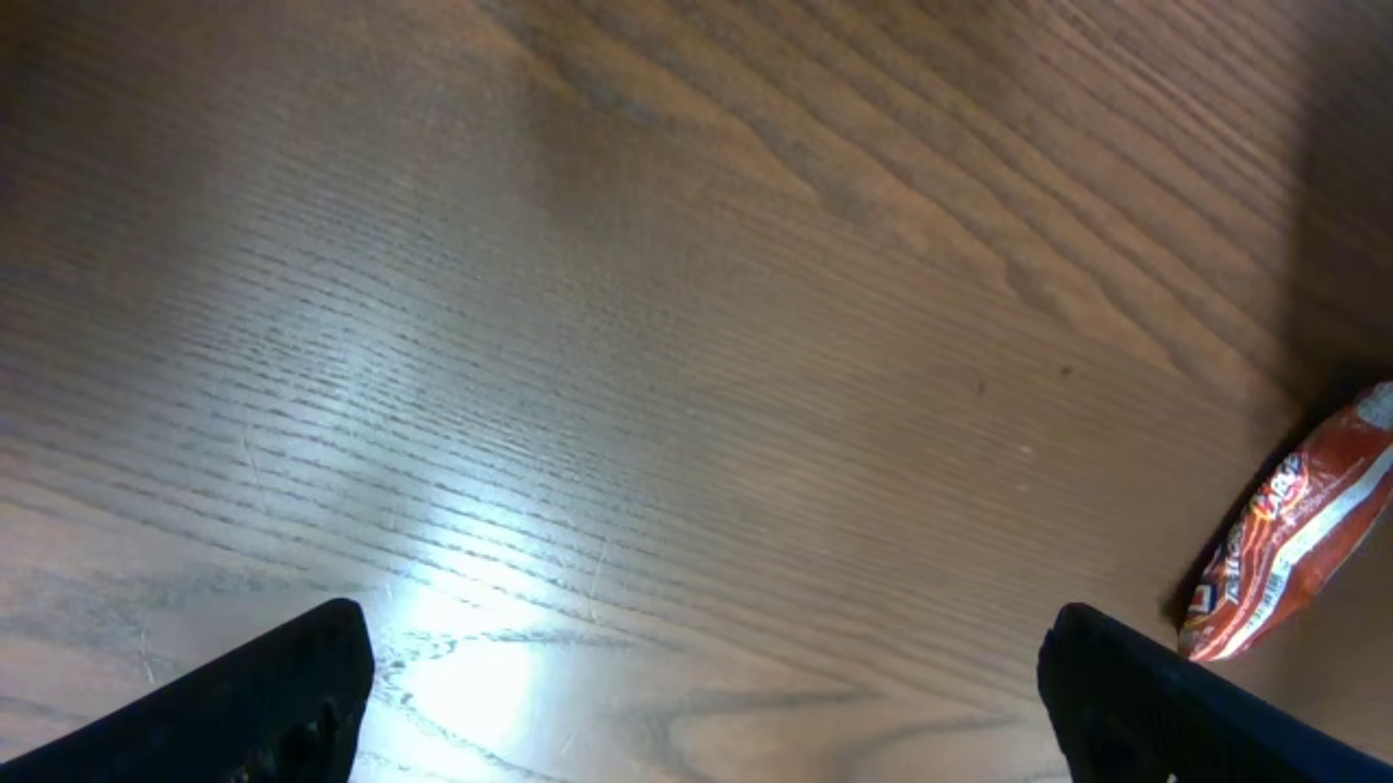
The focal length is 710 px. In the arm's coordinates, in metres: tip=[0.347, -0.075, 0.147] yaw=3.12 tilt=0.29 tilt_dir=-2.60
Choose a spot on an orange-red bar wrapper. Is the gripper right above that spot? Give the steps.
Orange-red bar wrapper: pixel (1313, 510)
Spot straight below the gripper: (585, 358)
Error right in the picture: about 0.319 m
Error up in the picture: about -0.081 m
Picture right, in the arm's axes = (cos(yaw), sin(yaw)) = (cos(3.12), sin(3.12)) = (-1.000, 0.022)
Picture up, in the arm's axes = (-sin(yaw), cos(yaw)) = (-0.022, -1.000)
Move = error right * picture right + error up * picture up = 0.319 * (-1.000, 0.022) + (-0.081) * (-0.022, -1.000) = (-0.317, 0.088) m
New position = tip + move = (0.347, -0.075) + (-0.317, 0.088) = (0.030, 0.013) m
Distance to move = sqrt((-0.317)^2 + 0.088^2) = 0.329 m
Lined up (within 0.02 m)? 0.329 >= 0.02, so no
